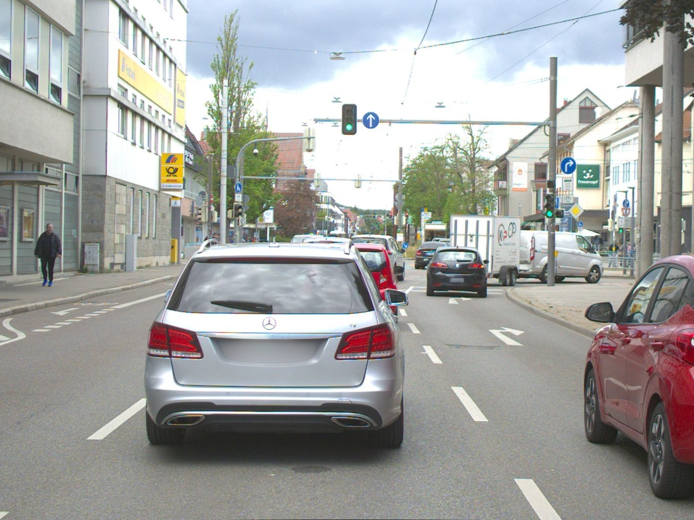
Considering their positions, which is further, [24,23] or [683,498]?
[24,23]

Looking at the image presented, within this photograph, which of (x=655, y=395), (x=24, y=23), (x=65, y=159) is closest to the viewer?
(x=655, y=395)

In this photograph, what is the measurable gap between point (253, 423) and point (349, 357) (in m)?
0.73

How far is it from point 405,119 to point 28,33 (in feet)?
50.2

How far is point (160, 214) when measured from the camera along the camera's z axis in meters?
64.9

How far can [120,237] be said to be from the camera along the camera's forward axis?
5430 centimetres

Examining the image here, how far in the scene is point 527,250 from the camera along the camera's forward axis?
53.8m

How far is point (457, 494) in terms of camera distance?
8898 millimetres

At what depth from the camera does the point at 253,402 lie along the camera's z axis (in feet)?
30.7

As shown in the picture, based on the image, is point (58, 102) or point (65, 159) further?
point (65, 159)

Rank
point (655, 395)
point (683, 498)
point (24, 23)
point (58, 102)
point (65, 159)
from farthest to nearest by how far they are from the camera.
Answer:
point (65, 159) → point (58, 102) → point (24, 23) → point (655, 395) → point (683, 498)

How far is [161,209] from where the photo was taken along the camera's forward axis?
213 feet

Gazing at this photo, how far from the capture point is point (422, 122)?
50.5m

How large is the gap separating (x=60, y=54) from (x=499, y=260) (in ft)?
55.5

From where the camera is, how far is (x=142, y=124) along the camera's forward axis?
58255 mm

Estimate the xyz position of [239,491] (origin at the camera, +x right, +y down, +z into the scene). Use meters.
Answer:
(-0.65, 1.39, 8.96)

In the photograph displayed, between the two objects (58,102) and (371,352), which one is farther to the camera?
(58,102)

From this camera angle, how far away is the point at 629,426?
1054 centimetres

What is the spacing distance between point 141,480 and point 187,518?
136 cm

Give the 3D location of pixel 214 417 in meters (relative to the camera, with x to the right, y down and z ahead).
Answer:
(-0.84, 0.99, 9.38)

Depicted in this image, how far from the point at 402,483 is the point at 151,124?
52459 mm

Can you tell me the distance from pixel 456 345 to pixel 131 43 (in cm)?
3623

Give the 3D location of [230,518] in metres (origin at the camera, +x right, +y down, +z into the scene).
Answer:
(-0.63, 1.40, 8.13)
